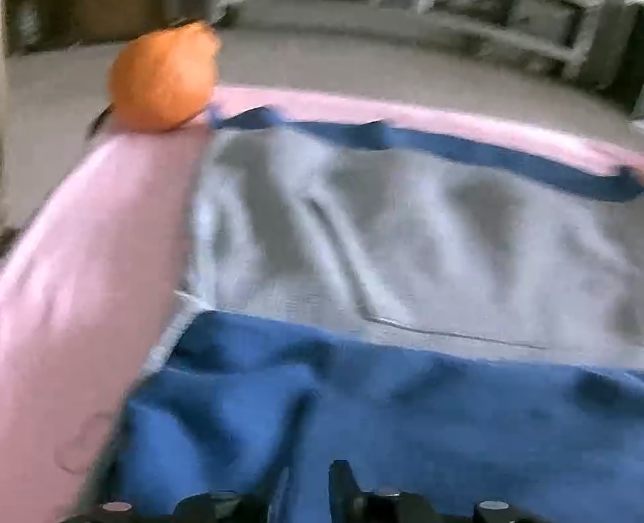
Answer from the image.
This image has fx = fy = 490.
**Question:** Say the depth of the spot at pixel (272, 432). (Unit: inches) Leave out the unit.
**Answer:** 7.5

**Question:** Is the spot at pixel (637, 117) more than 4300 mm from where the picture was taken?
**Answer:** No

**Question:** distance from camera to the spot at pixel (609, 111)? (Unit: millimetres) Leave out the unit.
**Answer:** 1932

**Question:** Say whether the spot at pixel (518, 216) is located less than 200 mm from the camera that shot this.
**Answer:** No

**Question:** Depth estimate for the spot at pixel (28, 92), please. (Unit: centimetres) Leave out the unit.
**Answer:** 150.9

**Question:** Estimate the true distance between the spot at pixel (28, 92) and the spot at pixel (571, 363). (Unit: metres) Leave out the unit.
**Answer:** 1.883

